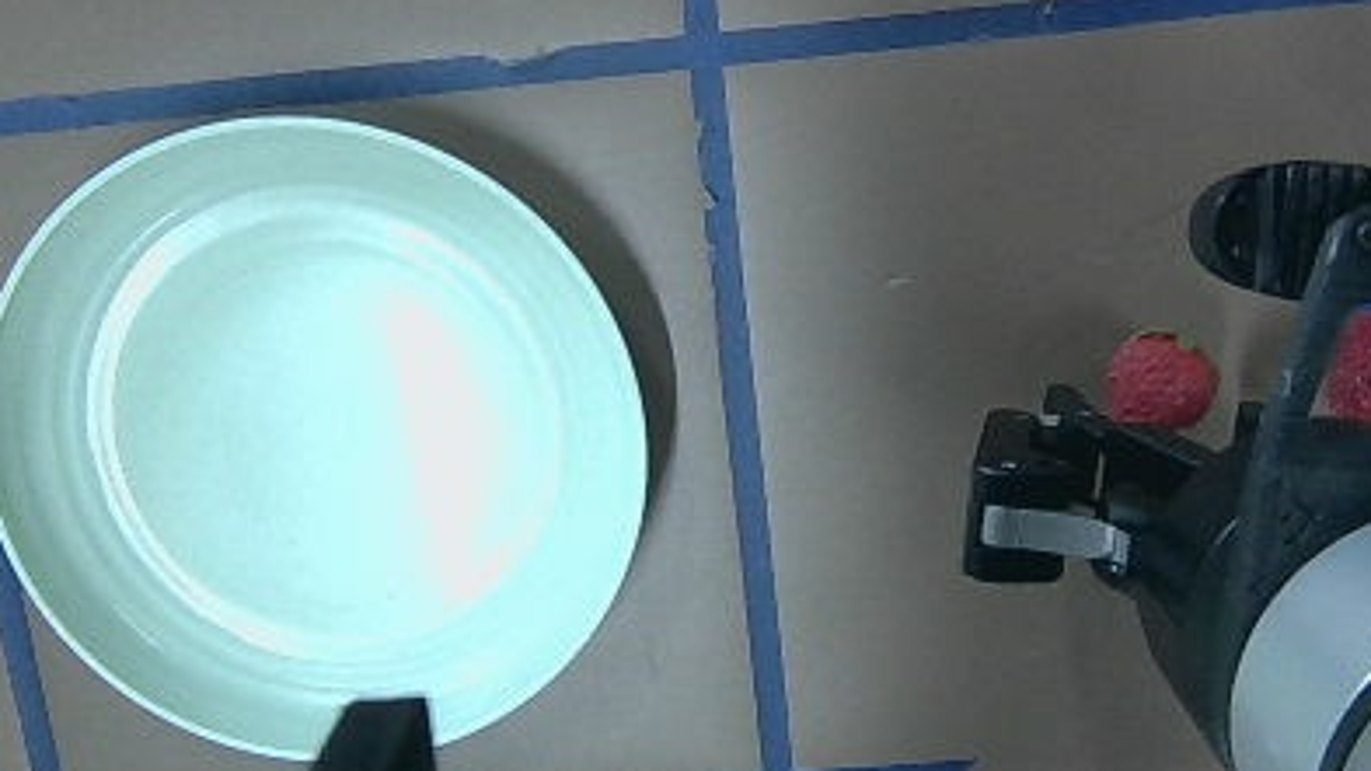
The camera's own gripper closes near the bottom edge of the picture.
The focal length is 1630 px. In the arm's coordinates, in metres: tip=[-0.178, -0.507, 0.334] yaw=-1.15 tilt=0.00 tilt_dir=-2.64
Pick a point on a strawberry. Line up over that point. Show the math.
Strawberry: at (1163, 382)
Going straight down, the gripper lands at: (869, 238)
Error right in the image: about 0.085 m
Error up in the image: about -0.041 m
Image right, in the arm's axes = (cos(yaw), sin(yaw)) = (cos(-1.15), sin(-1.15)) = (0.408, -0.913)
Image up, in the arm's axes = (-sin(yaw), cos(yaw)) = (0.913, 0.408)
Move = error right * image right + error up * image up = 0.085 * (0.408, -0.913) + (-0.041) * (0.913, 0.408) = (-0.003, -0.094) m
Target = tip + move = (-0.178, -0.507) + (-0.003, -0.094) = (-0.181, -0.601) m
Distance to move = sqrt((-0.003)^2 + (-0.094)^2) = 0.094 m
Lined up before moving (within 0.02 m)? 0.094 >= 0.02, so no
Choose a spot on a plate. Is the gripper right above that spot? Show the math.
Plate: at (308, 402)
Going straight down, the gripper lands at: (869, 238)
Error right in the image: about -0.169 m
Error up in the image: about -0.046 m
Image right, in the arm's axes = (cos(yaw), sin(yaw)) = (cos(-1.15), sin(-1.15)) = (0.408, -0.913)
Image up, in the arm's axes = (-sin(yaw), cos(yaw)) = (0.913, 0.408)
Move = error right * image right + error up * image up = -0.169 * (0.408, -0.913) + (-0.046) * (0.913, 0.408) = (-0.111, 0.136) m
Target = tip + move = (-0.178, -0.507) + (-0.111, 0.136) = (-0.289, -0.371) m
Distance to move = sqrt((-0.111)^2 + 0.136^2) = 0.176 m
Lined up (within 0.02 m)? 0.176 >= 0.02, so no
